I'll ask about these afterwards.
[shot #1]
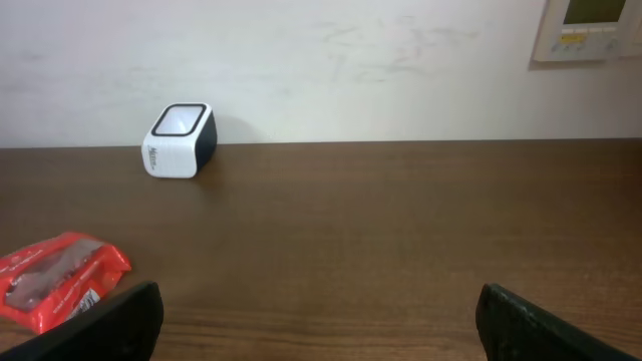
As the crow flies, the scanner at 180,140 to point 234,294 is 29.1 cm.
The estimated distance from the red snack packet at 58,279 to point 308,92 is 45.0 cm.
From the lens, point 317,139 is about 64.0 cm away.
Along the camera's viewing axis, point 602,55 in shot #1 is 53.6 cm out.
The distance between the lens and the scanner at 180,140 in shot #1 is 50.5 cm.
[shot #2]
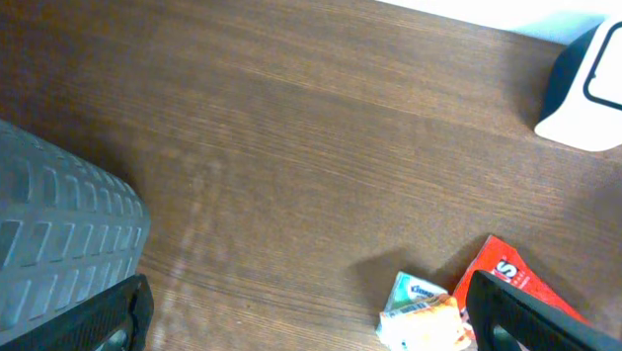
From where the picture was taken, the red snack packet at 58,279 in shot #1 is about 28.7 cm away.
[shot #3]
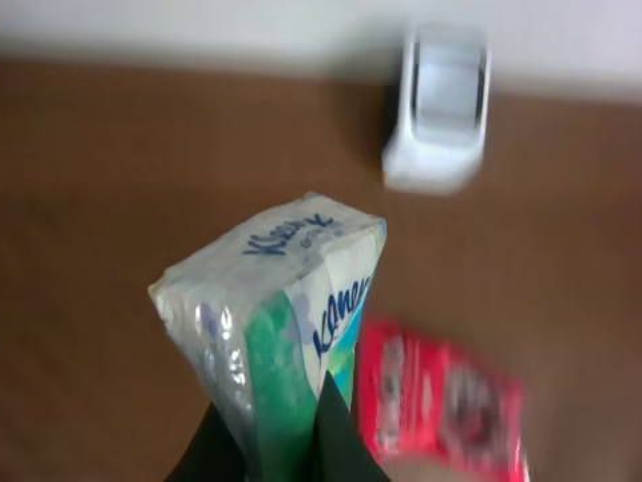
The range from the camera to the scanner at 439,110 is 42.9 cm.
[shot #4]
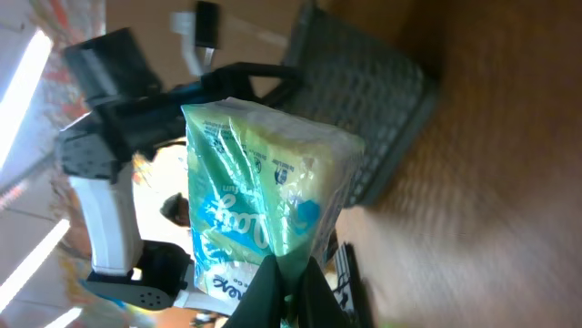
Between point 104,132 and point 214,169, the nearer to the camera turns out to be point 214,169.
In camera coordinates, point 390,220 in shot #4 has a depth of 59.0 cm.
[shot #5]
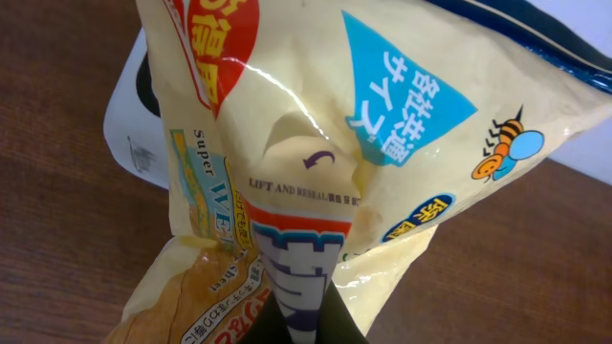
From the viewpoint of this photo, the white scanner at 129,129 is 15.1 cm away.
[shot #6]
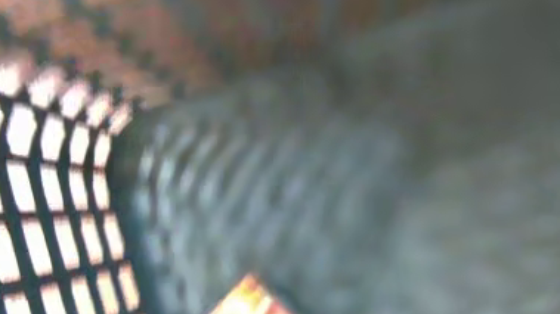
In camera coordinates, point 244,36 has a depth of 28.5 cm.
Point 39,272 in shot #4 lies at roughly 318.1 cm from the camera.
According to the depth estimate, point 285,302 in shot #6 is 32.2 cm from the camera.
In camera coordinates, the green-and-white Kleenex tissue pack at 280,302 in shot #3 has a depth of 6.8 cm.
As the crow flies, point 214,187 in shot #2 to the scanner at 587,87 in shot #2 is 43.9 cm.
